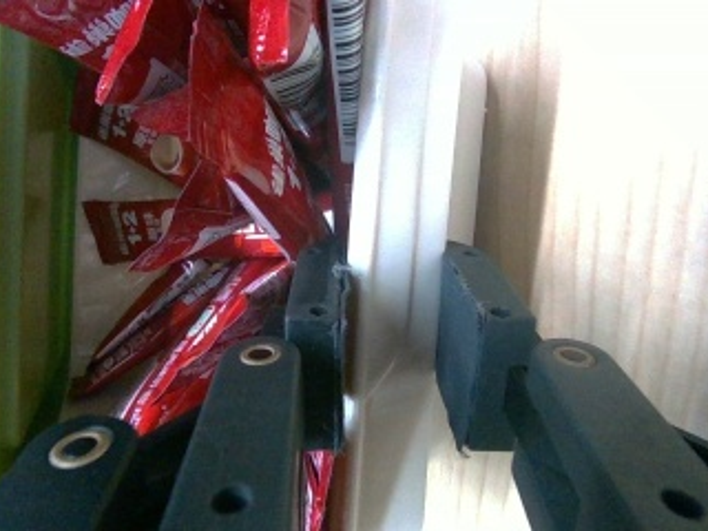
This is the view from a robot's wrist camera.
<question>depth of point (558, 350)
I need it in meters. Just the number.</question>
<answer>0.071</answer>
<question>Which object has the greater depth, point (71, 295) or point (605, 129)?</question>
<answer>point (71, 295)</answer>
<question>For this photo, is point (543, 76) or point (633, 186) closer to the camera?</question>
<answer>point (633, 186)</answer>
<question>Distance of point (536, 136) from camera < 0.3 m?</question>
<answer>yes</answer>
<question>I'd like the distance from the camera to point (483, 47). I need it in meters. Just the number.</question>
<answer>0.151</answer>
